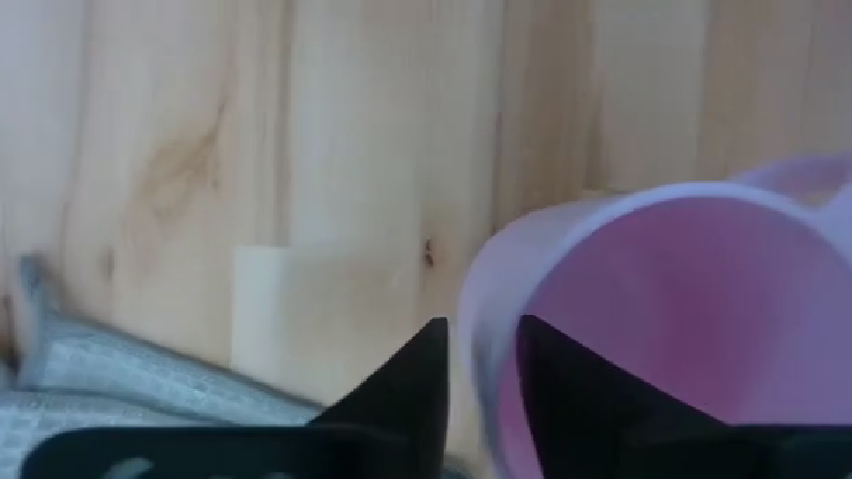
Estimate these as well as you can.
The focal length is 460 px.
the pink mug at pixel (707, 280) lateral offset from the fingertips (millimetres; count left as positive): -67
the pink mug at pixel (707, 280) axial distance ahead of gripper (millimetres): 23
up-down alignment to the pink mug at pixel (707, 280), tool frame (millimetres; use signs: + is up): 5
